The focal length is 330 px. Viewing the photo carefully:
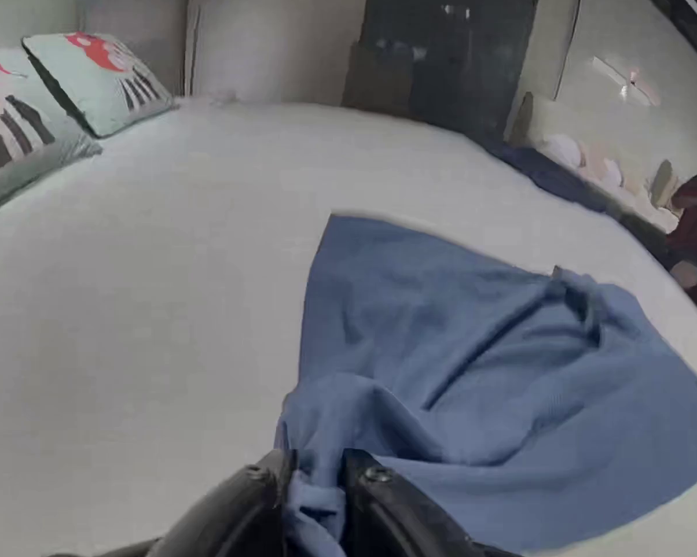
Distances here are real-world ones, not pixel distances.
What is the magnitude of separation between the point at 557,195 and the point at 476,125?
2.360 metres

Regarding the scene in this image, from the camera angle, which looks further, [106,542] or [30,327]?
[30,327]

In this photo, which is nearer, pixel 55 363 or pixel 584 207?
pixel 55 363

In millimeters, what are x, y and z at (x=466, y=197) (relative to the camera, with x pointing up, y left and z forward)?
(141, -201, 537)

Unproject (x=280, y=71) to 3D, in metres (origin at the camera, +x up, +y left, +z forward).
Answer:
(1.638, 0.486, 2.246)

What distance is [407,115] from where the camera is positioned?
1.748 m

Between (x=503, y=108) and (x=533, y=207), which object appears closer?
(x=533, y=207)

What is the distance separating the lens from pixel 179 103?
92.0cm

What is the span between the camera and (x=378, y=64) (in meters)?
1.613

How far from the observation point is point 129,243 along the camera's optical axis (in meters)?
0.270

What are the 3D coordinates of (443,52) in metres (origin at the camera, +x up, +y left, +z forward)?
(1.900, -0.816, 2.316)

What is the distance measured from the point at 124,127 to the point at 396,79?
4.886 ft

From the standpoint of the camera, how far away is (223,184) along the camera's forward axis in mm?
405

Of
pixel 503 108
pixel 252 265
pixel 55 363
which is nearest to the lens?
pixel 55 363

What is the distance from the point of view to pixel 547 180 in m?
0.832

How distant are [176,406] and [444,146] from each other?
952mm

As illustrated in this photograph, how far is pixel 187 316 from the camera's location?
0.689 feet

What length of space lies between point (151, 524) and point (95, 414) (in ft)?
0.244

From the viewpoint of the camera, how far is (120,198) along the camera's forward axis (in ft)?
1.128

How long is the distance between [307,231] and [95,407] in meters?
0.249

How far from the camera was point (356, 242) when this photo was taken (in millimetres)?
317

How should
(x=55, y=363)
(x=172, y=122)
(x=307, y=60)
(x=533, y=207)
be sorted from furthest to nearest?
(x=307, y=60) > (x=172, y=122) > (x=533, y=207) > (x=55, y=363)

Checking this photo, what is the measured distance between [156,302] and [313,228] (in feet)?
0.578
